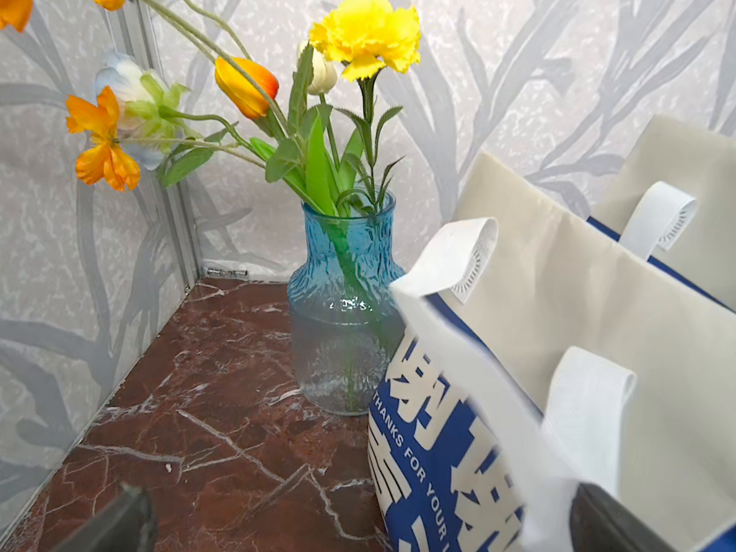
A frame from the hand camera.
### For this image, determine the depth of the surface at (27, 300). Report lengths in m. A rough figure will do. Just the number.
0.38

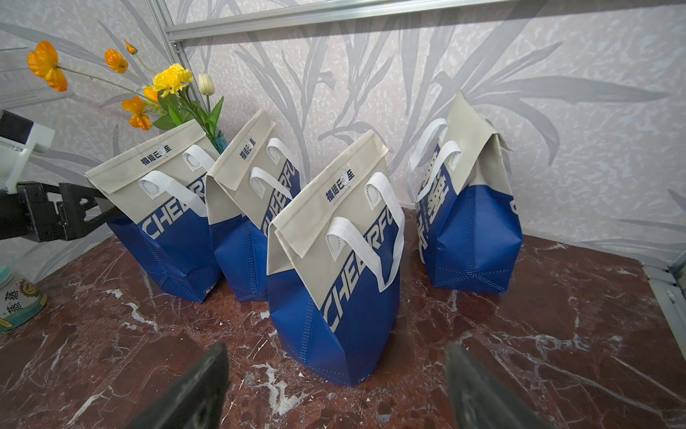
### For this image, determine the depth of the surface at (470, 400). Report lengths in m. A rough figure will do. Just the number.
0.08

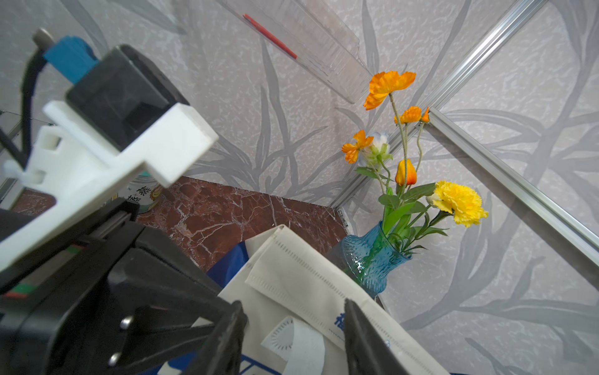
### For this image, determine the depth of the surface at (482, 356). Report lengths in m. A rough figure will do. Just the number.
0.43

